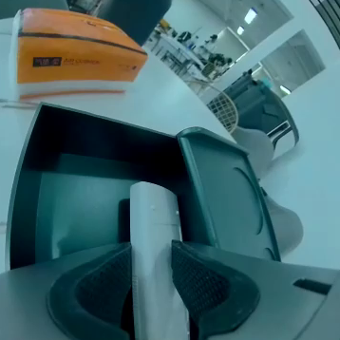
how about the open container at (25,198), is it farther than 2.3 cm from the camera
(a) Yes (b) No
a
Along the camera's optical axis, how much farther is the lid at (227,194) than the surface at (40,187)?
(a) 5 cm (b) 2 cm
a
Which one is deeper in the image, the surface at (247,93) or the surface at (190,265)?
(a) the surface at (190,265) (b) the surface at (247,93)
b
